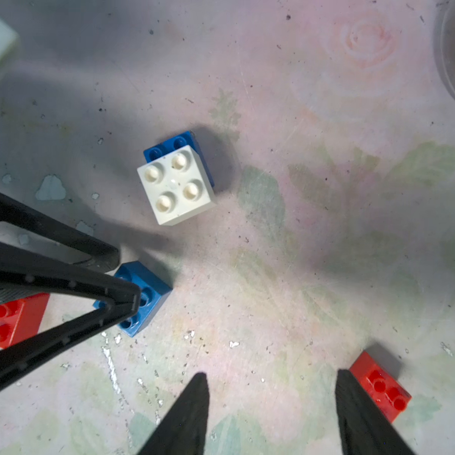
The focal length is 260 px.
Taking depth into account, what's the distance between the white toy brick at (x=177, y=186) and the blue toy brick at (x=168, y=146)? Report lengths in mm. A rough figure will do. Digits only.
36

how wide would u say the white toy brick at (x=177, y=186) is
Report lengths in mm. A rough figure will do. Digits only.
35

